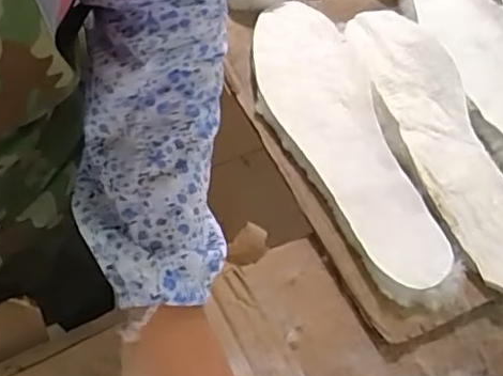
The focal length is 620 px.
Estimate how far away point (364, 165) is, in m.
0.51
